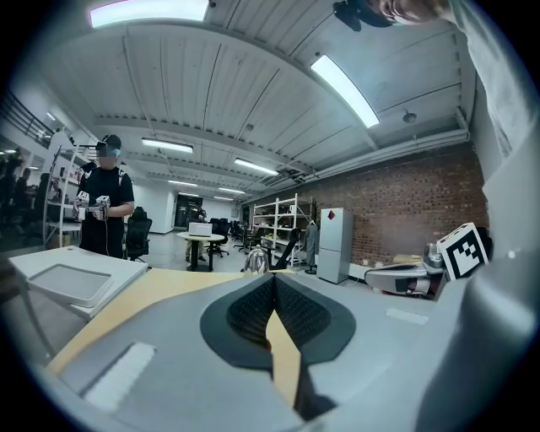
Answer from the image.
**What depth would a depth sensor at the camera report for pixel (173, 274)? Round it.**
About 0.6 m

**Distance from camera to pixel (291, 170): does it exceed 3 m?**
Yep

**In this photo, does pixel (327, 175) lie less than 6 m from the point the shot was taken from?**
Yep

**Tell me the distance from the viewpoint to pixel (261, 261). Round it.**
About 0.7 m

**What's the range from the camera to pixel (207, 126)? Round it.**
About 2.0 m

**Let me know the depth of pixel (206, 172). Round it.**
About 4.2 m

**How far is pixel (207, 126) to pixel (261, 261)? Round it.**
About 2.6 m

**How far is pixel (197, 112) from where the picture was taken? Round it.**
About 1.7 m

